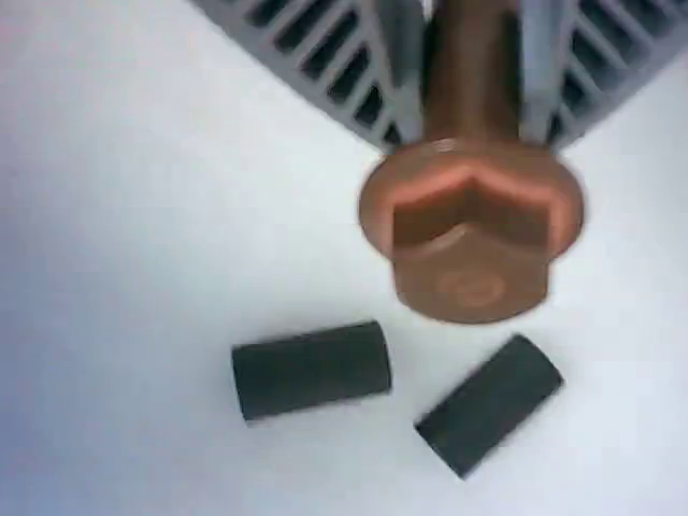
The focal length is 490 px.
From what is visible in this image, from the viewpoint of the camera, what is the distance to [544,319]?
238 millimetres

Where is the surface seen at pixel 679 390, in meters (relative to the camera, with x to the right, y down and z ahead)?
(0.163, 0.065, 0.230)

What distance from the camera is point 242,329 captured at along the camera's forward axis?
26.1 centimetres

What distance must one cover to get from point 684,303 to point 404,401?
139 millimetres

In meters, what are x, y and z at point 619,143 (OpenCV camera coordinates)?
(0.135, -0.051, 0.230)

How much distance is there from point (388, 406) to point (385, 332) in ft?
0.124

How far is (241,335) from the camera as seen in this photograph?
0.261 meters

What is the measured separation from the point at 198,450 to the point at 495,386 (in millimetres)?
159

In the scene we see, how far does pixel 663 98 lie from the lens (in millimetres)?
227

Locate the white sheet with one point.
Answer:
(130, 215)

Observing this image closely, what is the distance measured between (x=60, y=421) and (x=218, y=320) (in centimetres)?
11.0

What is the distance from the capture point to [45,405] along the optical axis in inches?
10.94

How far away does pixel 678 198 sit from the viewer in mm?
227

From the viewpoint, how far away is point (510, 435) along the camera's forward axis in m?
0.234

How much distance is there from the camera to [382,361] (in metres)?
0.236

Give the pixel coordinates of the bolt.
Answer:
(472, 230)
